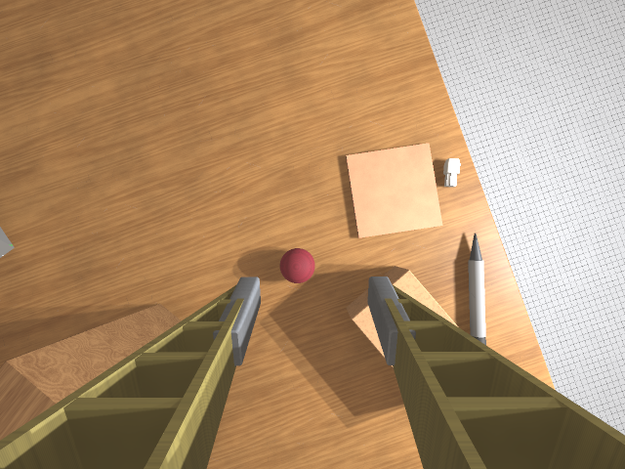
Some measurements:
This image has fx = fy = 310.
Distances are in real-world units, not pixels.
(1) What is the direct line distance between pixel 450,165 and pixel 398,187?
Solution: 65 millimeters
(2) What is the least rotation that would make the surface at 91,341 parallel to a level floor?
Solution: 90 degrees
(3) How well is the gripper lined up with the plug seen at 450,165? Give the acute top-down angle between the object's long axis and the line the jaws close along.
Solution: 84 degrees
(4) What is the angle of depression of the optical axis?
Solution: 88 degrees
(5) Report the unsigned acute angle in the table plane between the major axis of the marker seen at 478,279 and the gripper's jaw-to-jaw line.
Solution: 90 degrees
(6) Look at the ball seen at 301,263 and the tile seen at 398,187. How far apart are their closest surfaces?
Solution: 61 millimeters
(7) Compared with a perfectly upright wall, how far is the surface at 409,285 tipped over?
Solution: 90 degrees
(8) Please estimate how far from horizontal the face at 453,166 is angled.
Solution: 2 degrees
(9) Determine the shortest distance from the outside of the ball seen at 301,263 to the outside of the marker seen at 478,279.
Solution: 184 millimeters
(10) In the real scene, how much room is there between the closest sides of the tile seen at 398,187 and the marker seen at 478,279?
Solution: 38 millimeters
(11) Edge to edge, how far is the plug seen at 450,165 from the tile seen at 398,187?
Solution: 11 millimeters
